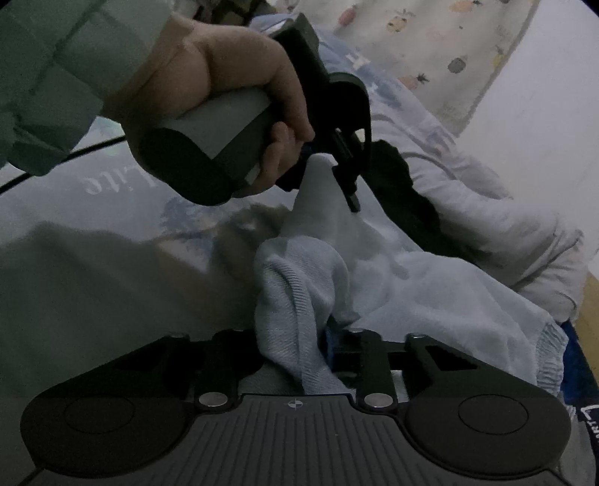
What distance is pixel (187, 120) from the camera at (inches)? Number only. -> 3.9
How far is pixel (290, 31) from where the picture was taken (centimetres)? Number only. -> 14.4
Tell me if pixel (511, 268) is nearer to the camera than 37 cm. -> no
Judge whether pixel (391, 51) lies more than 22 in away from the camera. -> yes
